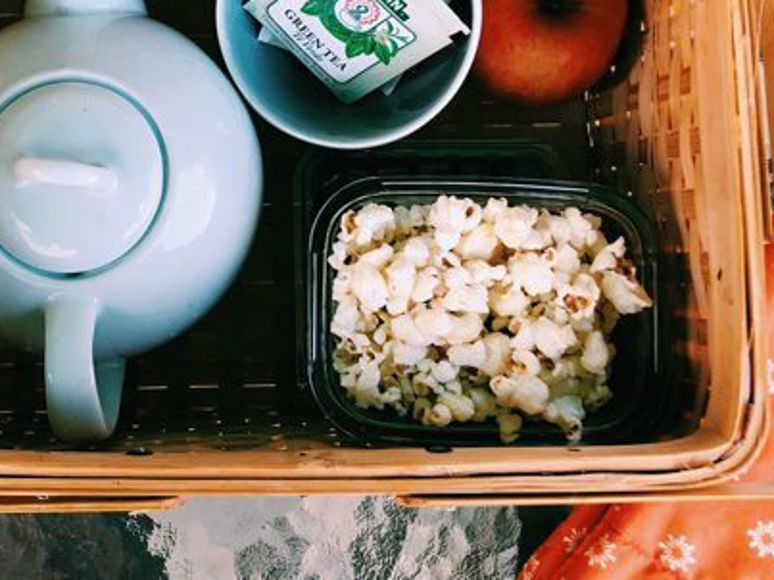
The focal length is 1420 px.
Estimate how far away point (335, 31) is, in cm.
60.7
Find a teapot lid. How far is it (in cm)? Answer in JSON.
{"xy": [68, 175], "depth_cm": 50.1}
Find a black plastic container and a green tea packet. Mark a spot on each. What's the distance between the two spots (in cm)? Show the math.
Black plastic container: at (481, 185), depth ≈ 61.5 cm
Green tea packet: at (356, 14), depth ≈ 60.0 cm
Offset in the image plane ≈ 9.2 cm
Depth offset = 61.5 − 60.0 = 1.5 cm
Distance = √(offset in the image plane² + depth offset²) = √(9.2² + 1.5²) = 9.3 cm
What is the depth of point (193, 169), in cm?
56.0
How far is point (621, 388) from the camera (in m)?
0.616
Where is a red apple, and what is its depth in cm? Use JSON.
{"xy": [548, 18], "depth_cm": 64.0}
